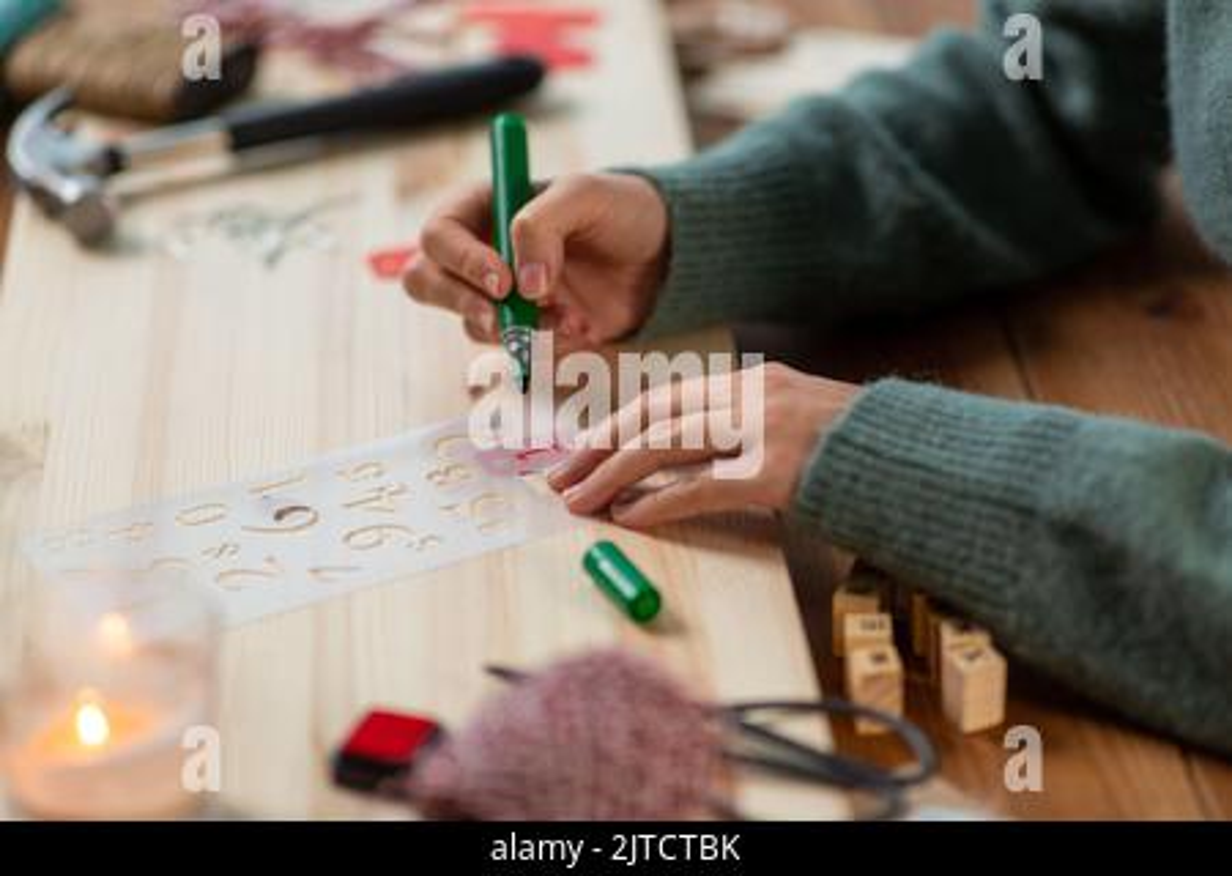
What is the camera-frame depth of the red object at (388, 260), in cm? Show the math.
Edge pixels: (366, 261), (415, 252)
Physical span across the line of sight ≈ 3.0 cm
Apparent span = √((415 − 366)² + (261 − 252)²) = 50 px
Focal length ≈ 1830 px
Distance = focal length × physical span / apparent span = 1830 × 3.0 / 50 = 109.8 cm
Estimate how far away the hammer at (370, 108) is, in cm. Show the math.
Edge pixels: (10, 129), (536, 88)
Physical span across the line of sight ≈ 35.4 cm
Apparent span = √((536 − 10)² + (129 − 88)²) = 528 px
Distance = focal length × physical span / apparent span = 1830 × 35.4 / 528 = 122.7 cm
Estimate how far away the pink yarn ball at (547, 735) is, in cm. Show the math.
Edge pixels: (410, 776), (726, 776)
Physical span across the line of sight ≈ 11.6 cm
Apparent span = 726 − 410 = 316 px
Distance = focal length × physical span / apparent span = 1830 × 11.6 / 316 = 67.2 cm
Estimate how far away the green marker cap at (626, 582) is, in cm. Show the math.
Edge pixels: (589, 546), (657, 619)
Physical span across the line of sight ≈ 4.3 cm
Apparent span = √((657 − 589)² + (619 − 546)²) = 100 px
Distance = focal length × physical span / apparent span = 1830 × 4.3 / 100 = 78.7 cm
